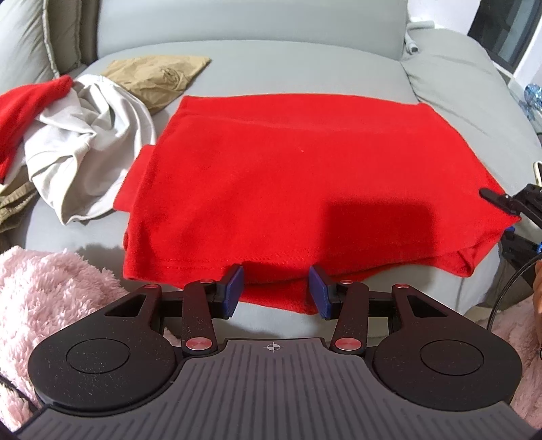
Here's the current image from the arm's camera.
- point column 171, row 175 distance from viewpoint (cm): 20
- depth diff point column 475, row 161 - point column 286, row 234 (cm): 6
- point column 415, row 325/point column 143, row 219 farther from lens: point column 143, row 219
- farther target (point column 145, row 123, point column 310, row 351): point column 145, row 123
